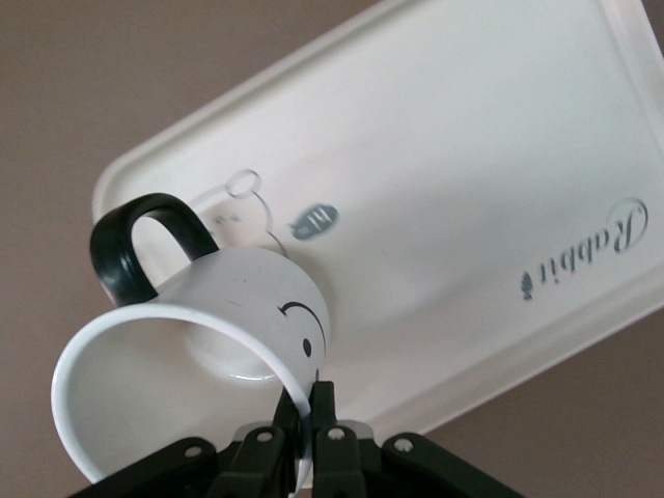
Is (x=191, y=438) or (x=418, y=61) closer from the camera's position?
(x=191, y=438)

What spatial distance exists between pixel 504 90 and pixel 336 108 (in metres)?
0.093

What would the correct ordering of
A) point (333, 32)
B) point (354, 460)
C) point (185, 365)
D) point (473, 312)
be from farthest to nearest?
point (473, 312)
point (333, 32)
point (185, 365)
point (354, 460)

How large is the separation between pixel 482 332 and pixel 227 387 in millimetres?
149

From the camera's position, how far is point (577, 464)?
25.9cm

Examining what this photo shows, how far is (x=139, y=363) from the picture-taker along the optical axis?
16.3 cm

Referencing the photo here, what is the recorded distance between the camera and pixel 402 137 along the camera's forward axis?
221mm

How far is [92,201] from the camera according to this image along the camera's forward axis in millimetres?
224

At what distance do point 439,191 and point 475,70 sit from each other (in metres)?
0.068

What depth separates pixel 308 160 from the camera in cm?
22.2

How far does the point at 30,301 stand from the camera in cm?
23.2

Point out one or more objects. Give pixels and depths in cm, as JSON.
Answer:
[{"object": "handle", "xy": [127, 244], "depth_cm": 11.8}, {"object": "cup", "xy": [208, 353], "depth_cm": 20.6}]

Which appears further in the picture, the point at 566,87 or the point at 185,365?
the point at 566,87

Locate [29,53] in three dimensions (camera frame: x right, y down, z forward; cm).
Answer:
(-16.2, -10.6, 21.1)

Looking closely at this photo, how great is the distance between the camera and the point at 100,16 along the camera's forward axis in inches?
8.24

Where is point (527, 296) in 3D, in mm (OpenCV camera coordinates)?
(115, 25, 239)

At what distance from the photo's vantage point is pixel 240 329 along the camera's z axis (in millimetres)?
124

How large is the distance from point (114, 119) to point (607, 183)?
0.916ft
